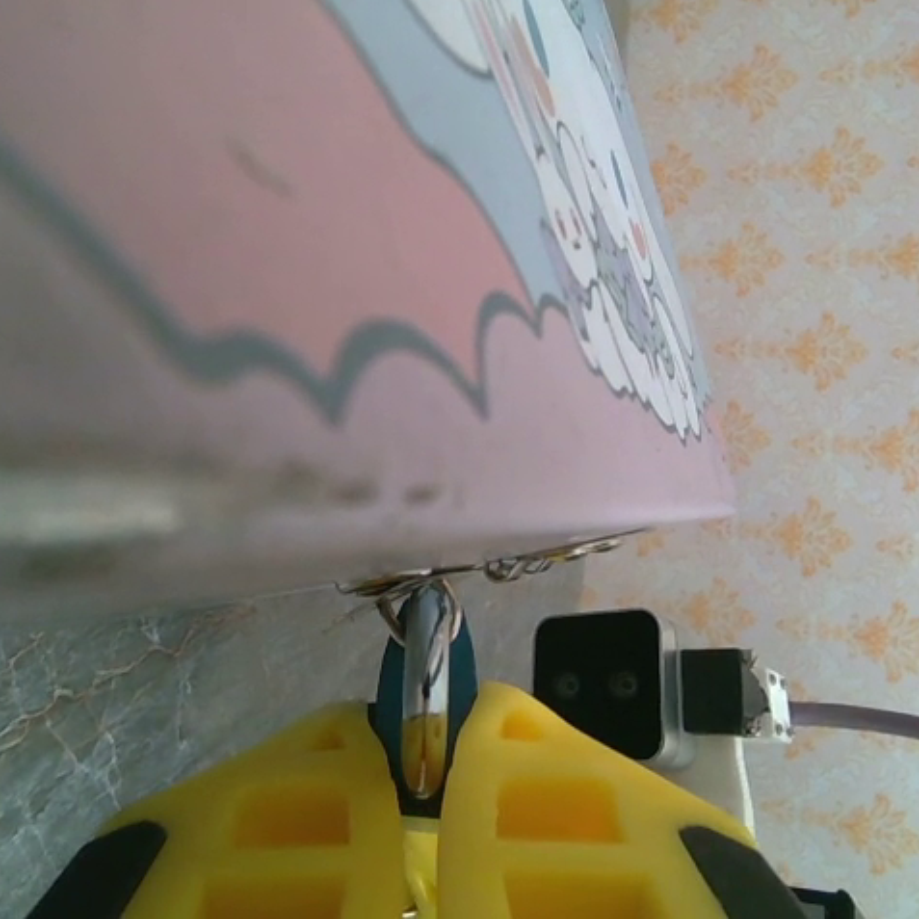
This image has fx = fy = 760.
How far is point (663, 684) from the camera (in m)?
0.207
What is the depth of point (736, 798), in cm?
20.1
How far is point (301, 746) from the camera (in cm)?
7.8
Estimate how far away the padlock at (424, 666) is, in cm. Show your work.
Actual span: about 2.1 cm
Endpoints: (411, 791), (434, 583)
Span in pixels = sqrt((434 - 411)^2 + (791 - 583)^2) = 209 px
Depth = focal length * actual span / span in pixels = 760 * 2.1 / 209 = 7.6 cm
